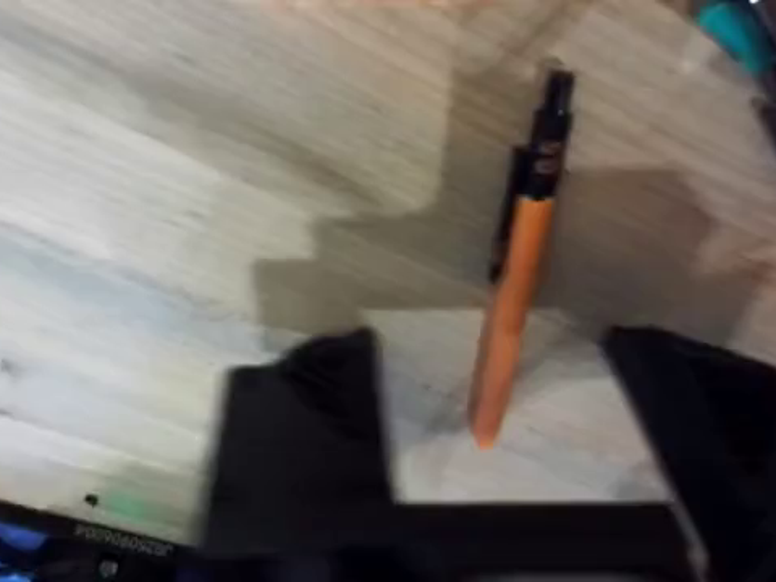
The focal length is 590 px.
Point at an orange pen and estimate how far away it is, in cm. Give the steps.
Location: (522, 235)
Endpoints: (493, 252), (540, 263)
Size in pixels = √((540 - 493)² + (263 - 252)²) = 48 px
Physical size ≈ 1.4 cm
Distance from the camera = focal length × physical size / size in pixels = 590 × 1.4 / 48 = 17.2 cm
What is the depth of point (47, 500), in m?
0.264
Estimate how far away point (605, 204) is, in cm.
17.5
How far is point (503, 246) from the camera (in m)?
0.177
